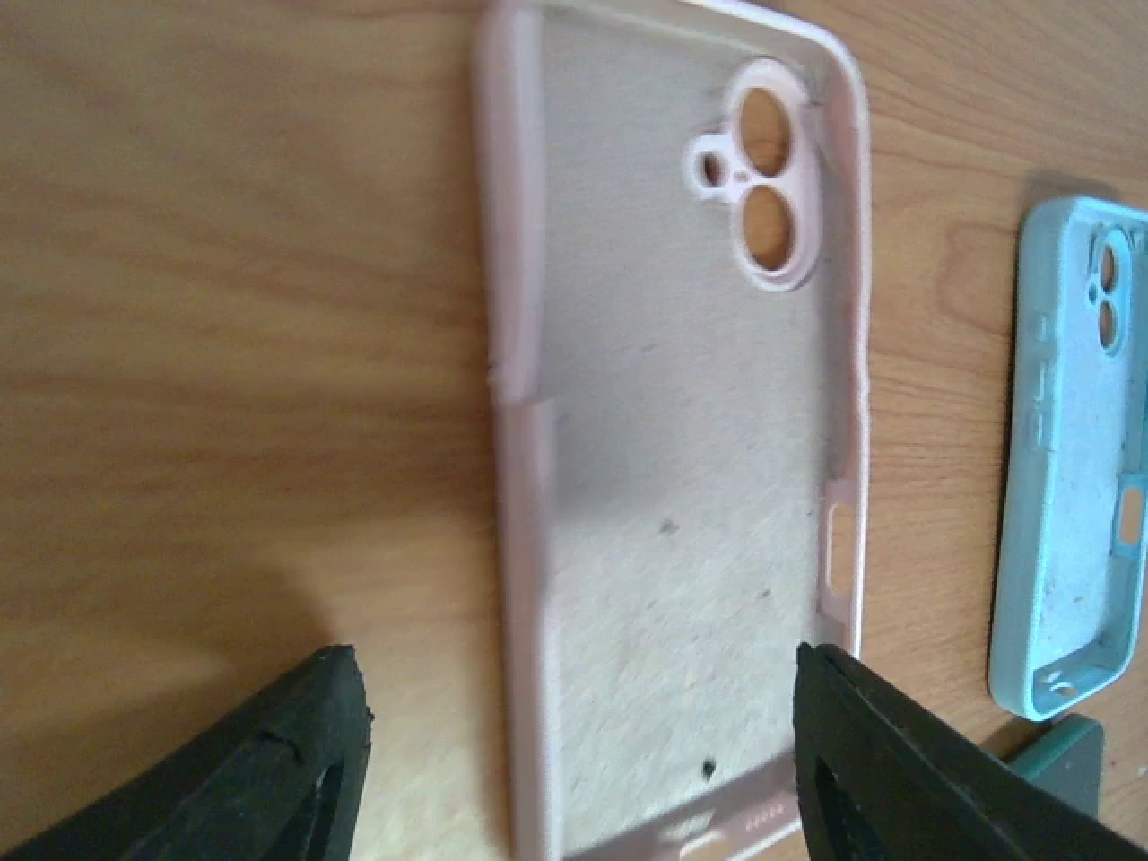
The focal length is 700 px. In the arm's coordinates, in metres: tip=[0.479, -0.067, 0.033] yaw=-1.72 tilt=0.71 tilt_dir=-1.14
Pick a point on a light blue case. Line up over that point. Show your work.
Light blue case: pixel (1069, 574)
Where the gripper would land: (511, 649)
Gap right in the image ≈ 0.205 m
Gap up in the image ≈ -0.020 m (as if seen from straight overhead; perspective puts the point's pixel above the landing spot)
Image right, in the arm's axes = (cos(yaw), sin(yaw)) = (cos(-1.72), sin(-1.72)) = (-0.149, -0.989)
Image up, in the arm's axes = (-sin(yaw), cos(yaw)) = (0.989, -0.149)
Move = gap right × image right + gap up × image up = 0.205 × (-0.149, -0.989) + (-0.020) × (0.989, -0.149) = (-0.050, -0.200) m
Goal = tip + move = (0.479, -0.067) + (-0.050, -0.200) = (0.429, -0.267) m
Distance to move = √((-0.050)² + (-0.200)²) = 0.206 m
Lined up to begin with (within 0.02 m)? 0.206 ≥ 0.02, so no
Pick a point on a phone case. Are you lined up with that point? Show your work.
Phone case: pixel (678, 375)
Where the gripper would land: (511, 649)
Gap right in the image ≈ 0.034 m
Gap up in the image ≈ 0.044 m
Image right, in the arm's axes = (cos(yaw), sin(yaw)) = (cos(-1.72), sin(-1.72)) = (-0.149, -0.989)
Image up, in the arm's axes = (-sin(yaw), cos(yaw)) = (0.989, -0.149)
Move = gap right × image right + gap up × image up = 0.034 × (-0.149, -0.989) + 0.044 × (0.989, -0.149) = (0.038, -0.040) m
Goal = tip + move = (0.479, -0.067) + (0.038, -0.040) = (0.517, -0.107) m
Distance to move = √(0.038² + (-0.040)²) = 0.055 m
Lined up (within 0.02 m)? 0.055 ≥ 0.02, so no
